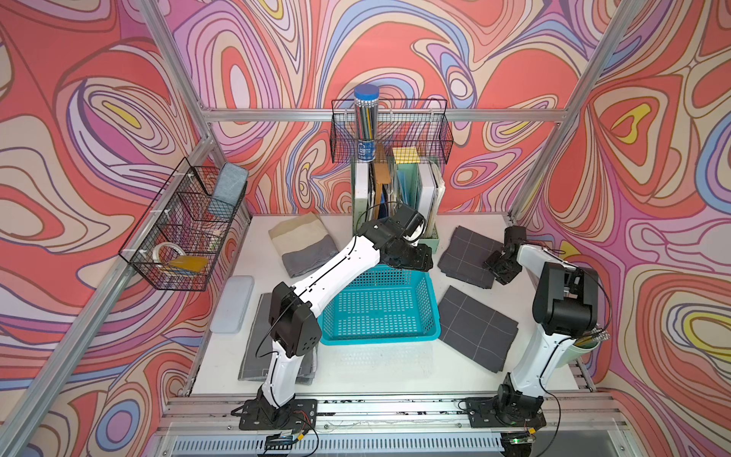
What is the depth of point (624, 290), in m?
0.727
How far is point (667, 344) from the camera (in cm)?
62.5
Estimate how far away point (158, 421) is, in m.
0.743
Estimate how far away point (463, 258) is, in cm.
106.1
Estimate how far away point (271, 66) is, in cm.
82.1
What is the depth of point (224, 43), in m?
0.771
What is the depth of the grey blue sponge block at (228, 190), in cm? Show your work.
Edge pixels: (221, 215), (236, 165)
Physical span ≈ 15.4 cm
Span in pixels = sqrt((236 - 221)^2 + (215 - 165)^2) = 52 px
Focal length ≈ 280 px
Distance = focal length * physical span / span in pixels = 280 * 15.4 / 52 = 82.9 cm
